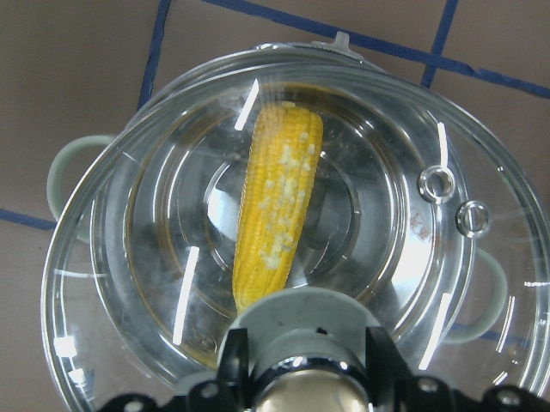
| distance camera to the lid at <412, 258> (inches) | 11 |
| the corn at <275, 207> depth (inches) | 11 |
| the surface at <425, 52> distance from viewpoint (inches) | 14 |
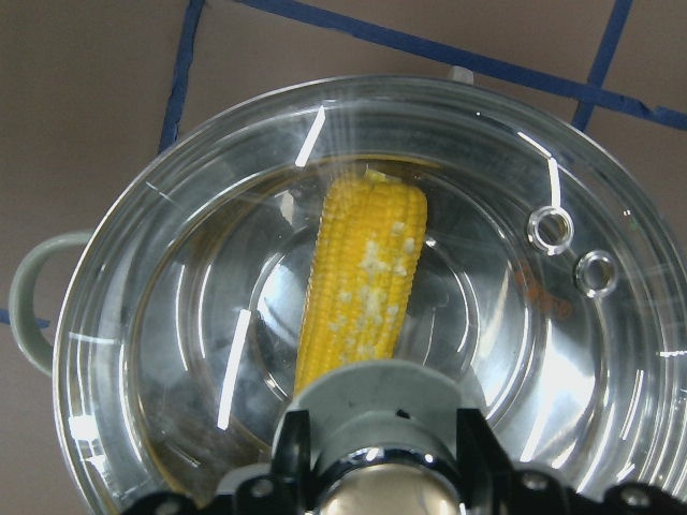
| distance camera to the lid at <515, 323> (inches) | 11 |
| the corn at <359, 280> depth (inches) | 9 |
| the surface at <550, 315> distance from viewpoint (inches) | 10 |
